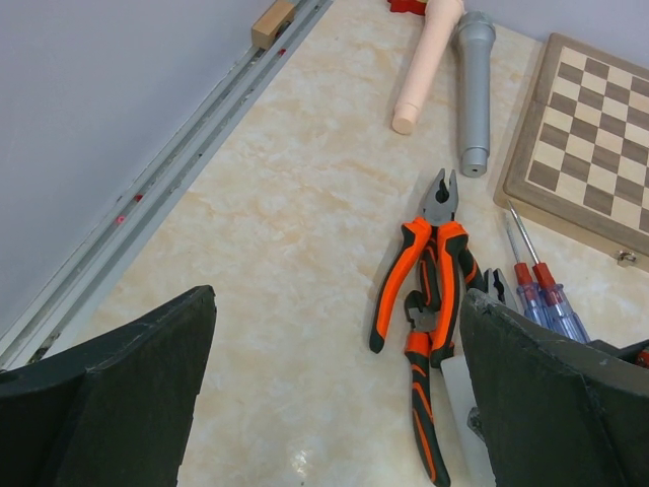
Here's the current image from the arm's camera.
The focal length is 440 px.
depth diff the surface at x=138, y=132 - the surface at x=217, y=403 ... 0.107 metres
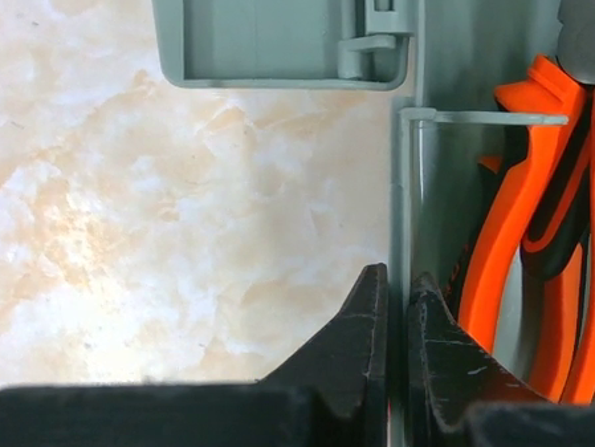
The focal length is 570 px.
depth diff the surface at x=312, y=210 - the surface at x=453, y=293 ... 0.050 metres
